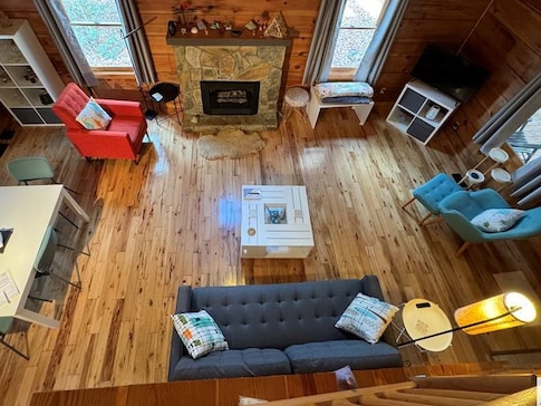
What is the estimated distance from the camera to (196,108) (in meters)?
4.06

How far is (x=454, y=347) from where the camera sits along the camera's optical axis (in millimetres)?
2959

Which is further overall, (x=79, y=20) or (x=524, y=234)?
(x=79, y=20)

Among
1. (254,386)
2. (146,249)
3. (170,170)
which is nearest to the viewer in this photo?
(254,386)

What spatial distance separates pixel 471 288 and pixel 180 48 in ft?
13.4

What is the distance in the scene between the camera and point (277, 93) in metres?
4.05

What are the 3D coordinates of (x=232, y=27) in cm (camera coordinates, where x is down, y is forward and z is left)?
(-212, 352, 46)

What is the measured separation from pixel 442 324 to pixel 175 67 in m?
3.97

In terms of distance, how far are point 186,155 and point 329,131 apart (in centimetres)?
205

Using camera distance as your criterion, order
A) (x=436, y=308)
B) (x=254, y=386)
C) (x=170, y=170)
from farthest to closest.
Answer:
(x=170, y=170) > (x=436, y=308) > (x=254, y=386)

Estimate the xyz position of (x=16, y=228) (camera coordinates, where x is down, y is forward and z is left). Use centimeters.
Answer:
(20, 242, 210)

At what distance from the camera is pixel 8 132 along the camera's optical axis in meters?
3.83

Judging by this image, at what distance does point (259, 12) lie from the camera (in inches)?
135

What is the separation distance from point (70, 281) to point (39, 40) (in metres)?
2.83

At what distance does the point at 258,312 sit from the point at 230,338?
0.95ft

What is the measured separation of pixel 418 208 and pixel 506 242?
3.08ft

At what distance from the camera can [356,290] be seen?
273 centimetres

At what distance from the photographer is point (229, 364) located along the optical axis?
81.8 inches

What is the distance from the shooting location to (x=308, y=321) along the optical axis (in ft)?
8.38

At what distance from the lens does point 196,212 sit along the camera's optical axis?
11.4 feet

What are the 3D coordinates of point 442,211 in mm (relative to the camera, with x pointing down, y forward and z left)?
(66, 3071, -1650)

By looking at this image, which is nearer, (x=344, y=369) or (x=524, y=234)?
(x=344, y=369)
